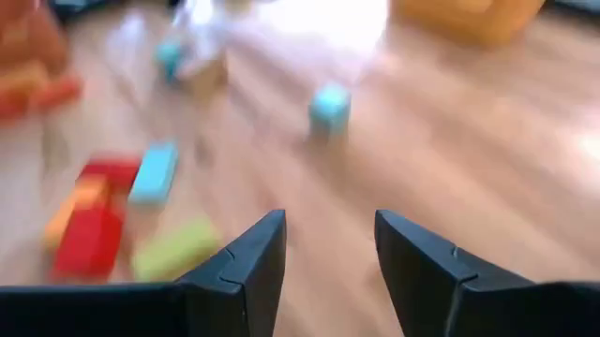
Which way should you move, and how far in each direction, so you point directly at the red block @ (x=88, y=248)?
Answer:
Left: 18.2 centimeters, then down: 8.6 centimeters
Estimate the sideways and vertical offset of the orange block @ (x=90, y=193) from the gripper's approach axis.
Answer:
Left: 21.4 centimeters, then down: 6.6 centimeters
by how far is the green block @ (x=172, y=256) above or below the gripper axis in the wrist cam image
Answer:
Down: 9.5 centimeters
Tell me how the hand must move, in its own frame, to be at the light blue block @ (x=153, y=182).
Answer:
Left: 15.4 centimeters, then down: 5.6 centimeters, then forward: 16.6 centimeters
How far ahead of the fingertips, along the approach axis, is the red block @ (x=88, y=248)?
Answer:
Roughly 10.5 centimeters
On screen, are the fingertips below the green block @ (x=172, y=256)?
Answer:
No
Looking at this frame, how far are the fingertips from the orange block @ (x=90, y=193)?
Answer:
Roughly 27.7 centimeters
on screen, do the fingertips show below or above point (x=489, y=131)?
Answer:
Below
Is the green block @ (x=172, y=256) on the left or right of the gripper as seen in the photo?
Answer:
Left
